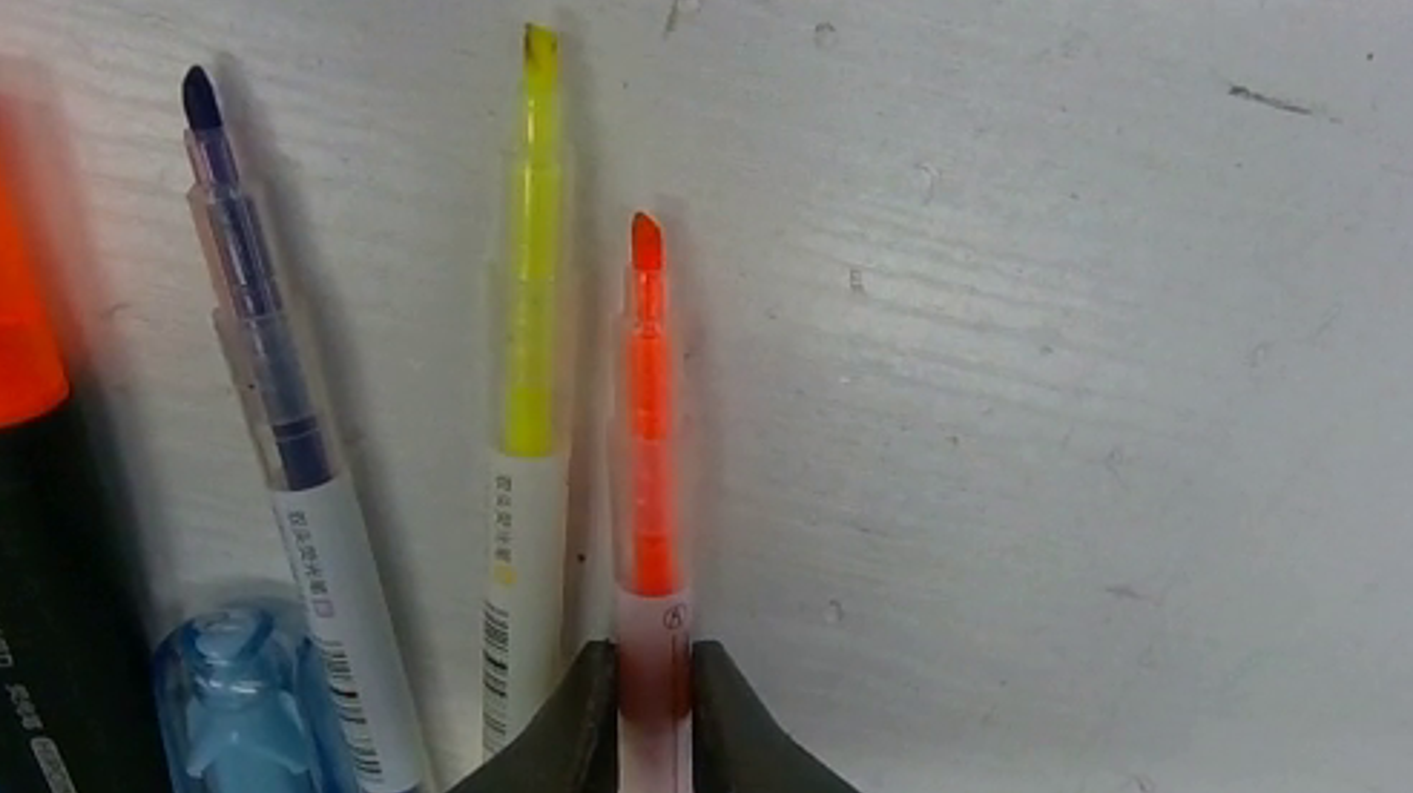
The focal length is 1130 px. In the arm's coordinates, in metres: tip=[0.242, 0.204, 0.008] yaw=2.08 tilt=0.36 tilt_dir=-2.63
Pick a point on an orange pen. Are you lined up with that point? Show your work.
Orange pen: pixel (653, 576)
Going straight down, the gripper lands at: (655, 645)
Gap right in the picture ≈ 0.000 m
Gap up in the picture ≈ 0.013 m
Picture right, in the arm's axes = (cos(yaw), sin(yaw)) = (cos(2.08), sin(2.08)) = (-0.487, 0.873)
Picture up, in the arm's axes = (-sin(yaw), cos(yaw)) = (-0.873, -0.487)
Move = gap right × picture right + gap up × picture up = 0.000 × (-0.487, 0.873) + 0.013 × (-0.873, -0.487) = (-0.011, -0.006) m
New position = tip + move = (0.242, 0.204) + (-0.011, -0.006) = (0.231, 0.198) m
Distance to move = √((-0.011)² + (-0.006)²) = 0.013 m
Lined up (within 0.02 m)? 0.013 < 0.02, so yes
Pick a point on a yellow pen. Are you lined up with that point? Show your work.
Yellow pen: pixel (532, 420)
Going straight down, the gripper lands at: (655, 645)
Gap right in the picture ≈ -0.013 m
Gap up in the picture ≈ 0.034 m
Picture right, in the arm's axes = (cos(yaw), sin(yaw)) = (cos(2.08), sin(2.08)) = (-0.487, 0.873)
Picture up, in the arm's axes = (-sin(yaw), cos(yaw)) = (-0.873, -0.487)
Move = gap right × picture right + gap up × picture up = -0.013 × (-0.487, 0.873) + 0.034 × (-0.873, -0.487) = (-0.023, -0.028) m
New position = tip + move = (0.242, 0.204) + (-0.023, -0.028) = (0.219, 0.176) m
Distance to move = √((-0.023)² + (-0.028)²) = 0.036 m
Lined up (within 0.02 m)? 0.036 ≥ 0.02, so no
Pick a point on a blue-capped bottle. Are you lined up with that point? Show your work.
Blue-capped bottle: pixel (262, 777)
Going straight down, the gripper lands at: (655, 645)
Gap right in the picture ≈ -0.052 m
Gap up in the picture ≈ -0.016 m
Picture right, in the arm's axes = (cos(yaw), sin(yaw)) = (cos(2.08), sin(2.08)) = (-0.487, 0.873)
Picture up, in the arm's axes = (-sin(yaw), cos(yaw)) = (-0.873, -0.487)
Move = gap right × picture right + gap up × picture up = -0.052 × (-0.487, 0.873) + (-0.016) × (-0.873, -0.487) = (0.039, -0.038) m
New position = tip + move = (0.242, 0.204) + (0.039, -0.038) = (0.281, 0.166) m
Distance to move = √(0.039² + (-0.038)²) = 0.054 m
Lined up (within 0.02 m)? 0.054 ≥ 0.02, so no
